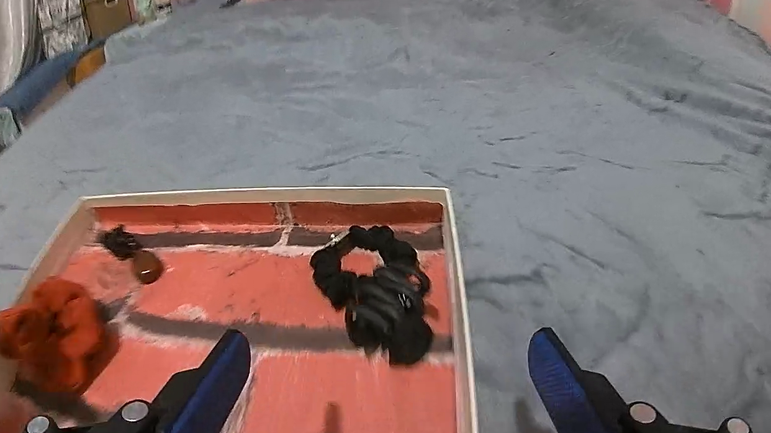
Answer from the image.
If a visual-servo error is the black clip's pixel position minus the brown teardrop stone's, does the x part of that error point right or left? right
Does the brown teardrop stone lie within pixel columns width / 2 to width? no
